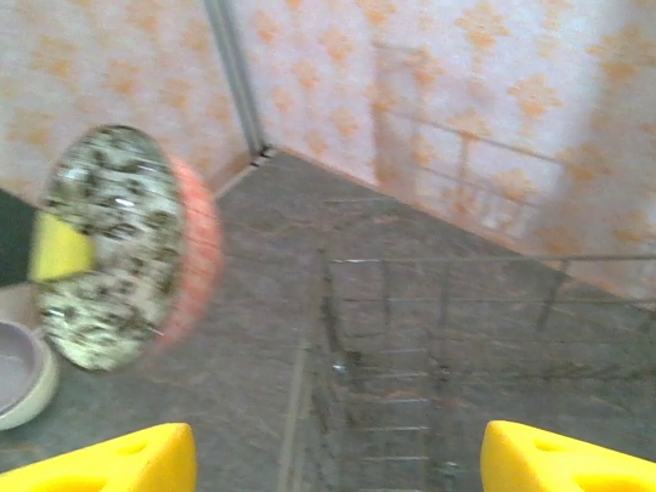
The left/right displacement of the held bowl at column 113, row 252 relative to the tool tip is 12.8 cm to the left.
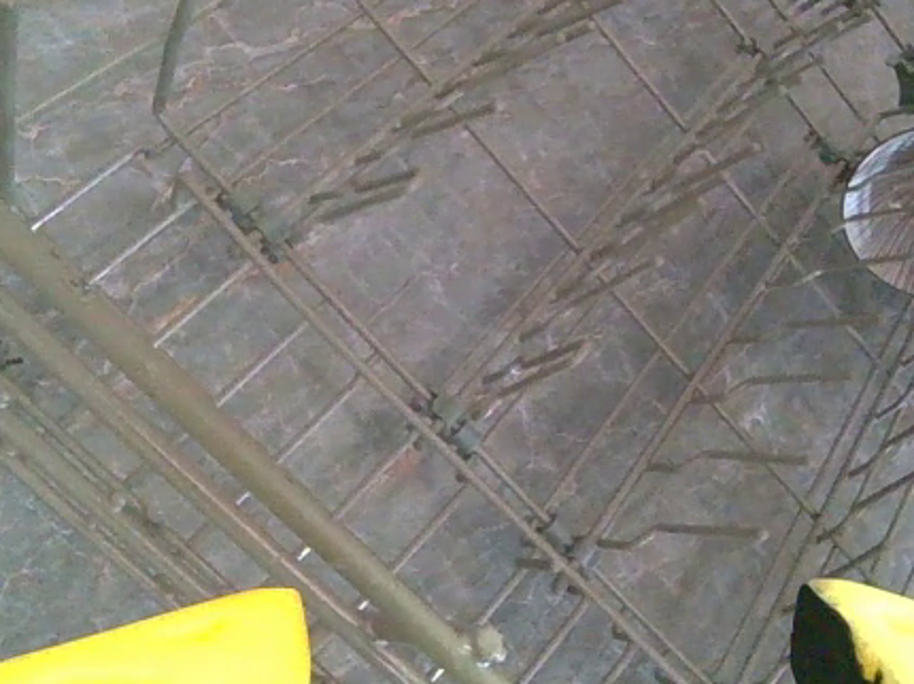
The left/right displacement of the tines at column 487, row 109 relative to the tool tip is 3.3 cm to the left.
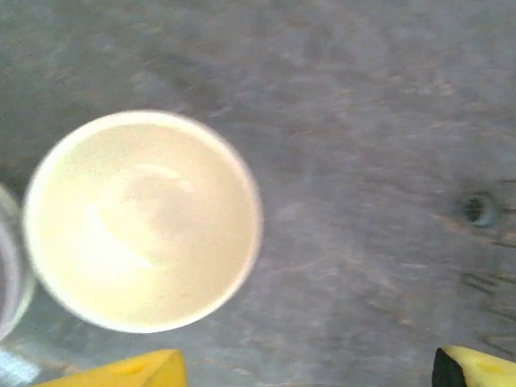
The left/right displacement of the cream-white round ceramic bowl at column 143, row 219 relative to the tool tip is 10.6 cm to the left.
